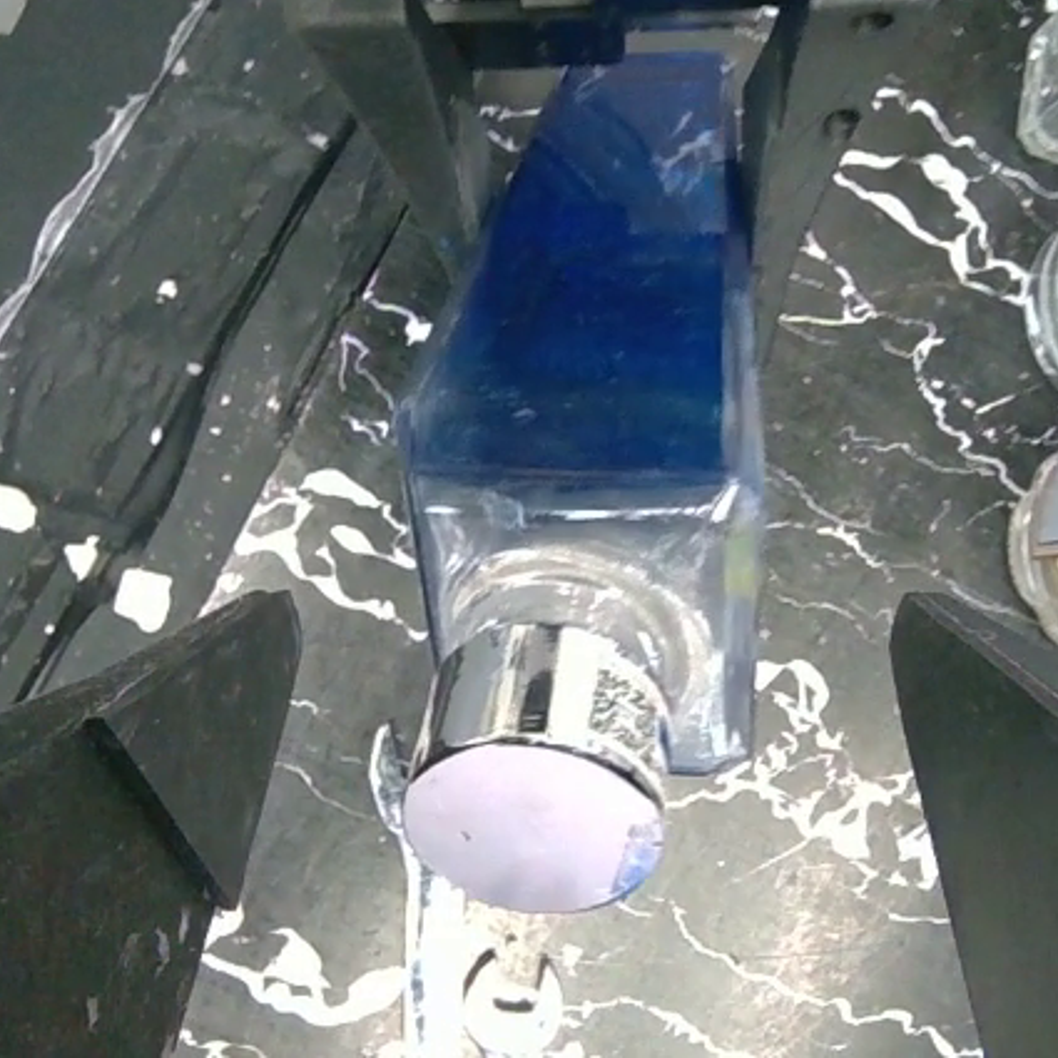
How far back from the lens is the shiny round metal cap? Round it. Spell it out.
Fourteen centimetres.
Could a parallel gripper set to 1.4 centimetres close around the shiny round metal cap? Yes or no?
No.
